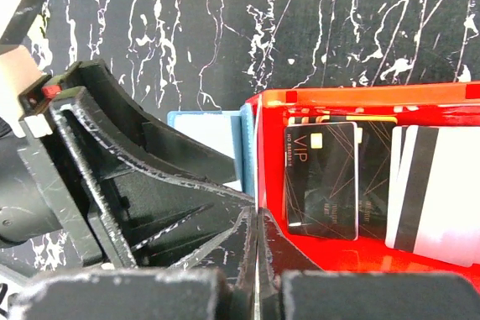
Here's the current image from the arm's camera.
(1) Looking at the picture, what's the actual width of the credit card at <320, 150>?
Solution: ~55 millimetres
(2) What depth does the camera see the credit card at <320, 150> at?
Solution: ~244 millimetres
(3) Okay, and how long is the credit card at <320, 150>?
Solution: ~85 millimetres
